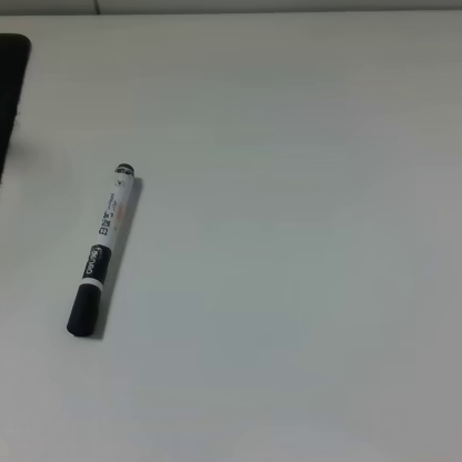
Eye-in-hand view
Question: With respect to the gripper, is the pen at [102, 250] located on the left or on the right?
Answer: Left.

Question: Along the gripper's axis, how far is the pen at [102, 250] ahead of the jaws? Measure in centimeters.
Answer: 31.3 cm.

